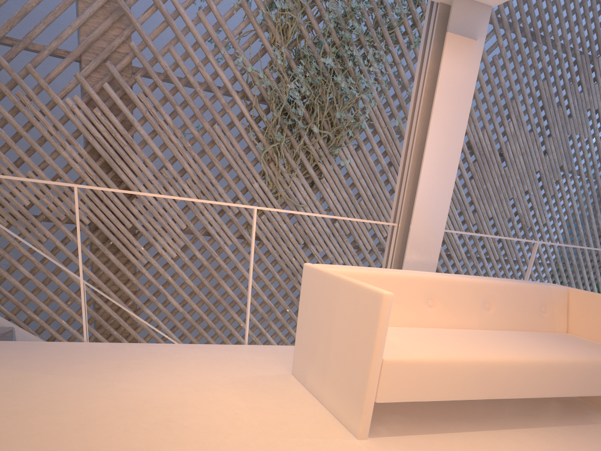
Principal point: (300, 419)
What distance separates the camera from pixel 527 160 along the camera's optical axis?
151 inches

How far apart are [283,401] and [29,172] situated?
7.00 ft

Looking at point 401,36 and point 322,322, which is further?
point 401,36

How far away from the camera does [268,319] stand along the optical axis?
3.39m

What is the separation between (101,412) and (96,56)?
7.71 ft

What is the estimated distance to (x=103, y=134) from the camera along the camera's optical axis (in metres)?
2.55

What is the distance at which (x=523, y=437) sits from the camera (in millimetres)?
1295

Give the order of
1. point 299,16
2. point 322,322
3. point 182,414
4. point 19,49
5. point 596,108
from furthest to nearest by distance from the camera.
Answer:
point 596,108, point 299,16, point 19,49, point 322,322, point 182,414

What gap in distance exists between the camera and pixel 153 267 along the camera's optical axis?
14.1 ft

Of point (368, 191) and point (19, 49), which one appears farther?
point (368, 191)

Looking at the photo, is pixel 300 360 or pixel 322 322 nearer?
pixel 322 322

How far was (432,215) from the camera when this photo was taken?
179 centimetres

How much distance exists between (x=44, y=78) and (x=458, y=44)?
202 cm

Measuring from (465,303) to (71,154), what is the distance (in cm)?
222

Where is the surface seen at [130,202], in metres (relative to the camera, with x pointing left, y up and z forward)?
(0.96, 1.22, 2.73)

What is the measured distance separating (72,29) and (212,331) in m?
2.60

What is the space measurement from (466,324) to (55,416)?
3.97 feet

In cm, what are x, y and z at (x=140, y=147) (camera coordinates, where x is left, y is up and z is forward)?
(89, 151, 269)

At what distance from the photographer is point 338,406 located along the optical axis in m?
1.25

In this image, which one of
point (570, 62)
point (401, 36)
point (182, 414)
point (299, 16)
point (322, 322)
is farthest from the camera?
point (570, 62)

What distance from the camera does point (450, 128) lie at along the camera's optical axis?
168cm

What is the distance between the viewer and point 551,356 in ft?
4.25

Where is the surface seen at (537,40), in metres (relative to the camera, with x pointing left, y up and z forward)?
(-1.70, 2.72, 3.47)
